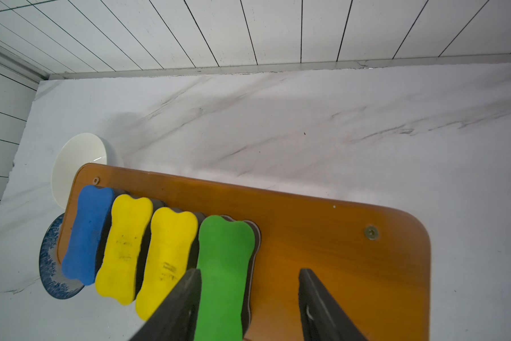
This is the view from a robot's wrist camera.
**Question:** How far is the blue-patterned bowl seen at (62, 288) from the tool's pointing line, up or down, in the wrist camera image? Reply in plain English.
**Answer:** Looks like 198 millimetres down.

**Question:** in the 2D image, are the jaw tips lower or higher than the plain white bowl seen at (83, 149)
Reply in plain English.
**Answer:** In the 2D image, the jaw tips appear lower than the plain white bowl seen at (83, 149).

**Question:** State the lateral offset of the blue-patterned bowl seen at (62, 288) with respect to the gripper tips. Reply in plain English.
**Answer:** 294 millimetres to the left, approximately.

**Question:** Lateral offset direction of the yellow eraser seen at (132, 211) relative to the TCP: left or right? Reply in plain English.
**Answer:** From what I can see, left.

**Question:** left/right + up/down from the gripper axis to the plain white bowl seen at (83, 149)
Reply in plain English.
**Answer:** The gripper should go 288 millimetres to the left and 28 millimetres down.

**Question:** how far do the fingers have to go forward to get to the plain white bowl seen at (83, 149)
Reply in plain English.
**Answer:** 243 millimetres ahead.

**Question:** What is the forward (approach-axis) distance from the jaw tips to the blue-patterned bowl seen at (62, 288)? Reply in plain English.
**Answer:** 125 millimetres along the approach axis.

